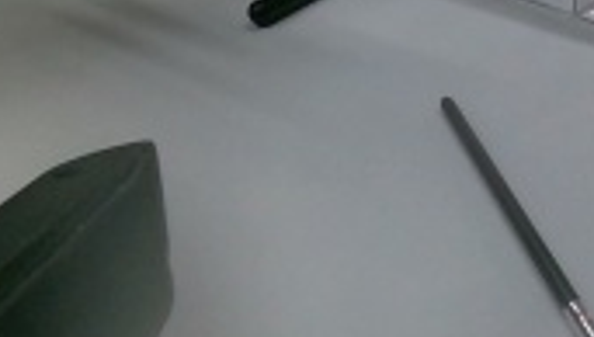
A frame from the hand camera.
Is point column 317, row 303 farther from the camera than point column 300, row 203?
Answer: no
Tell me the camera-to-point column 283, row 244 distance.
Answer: Looks like 243 mm.
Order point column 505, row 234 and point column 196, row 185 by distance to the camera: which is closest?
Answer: Point column 505, row 234 is closer.
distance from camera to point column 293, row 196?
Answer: 261 mm, roughly.
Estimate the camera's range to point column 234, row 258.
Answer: 241 mm.
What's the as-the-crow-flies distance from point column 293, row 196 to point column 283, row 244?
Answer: I'd say 23 mm.
